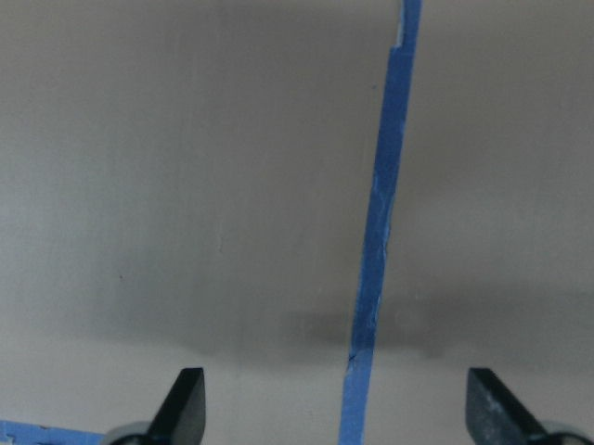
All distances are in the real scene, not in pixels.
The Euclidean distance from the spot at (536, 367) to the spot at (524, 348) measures 1.0 centimetres.
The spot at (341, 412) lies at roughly 18.1 centimetres from the camera.
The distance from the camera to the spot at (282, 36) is 16.7 centimetres.
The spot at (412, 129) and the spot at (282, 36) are 6.2 centimetres apart.
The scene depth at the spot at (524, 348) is 17.7 centimetres.
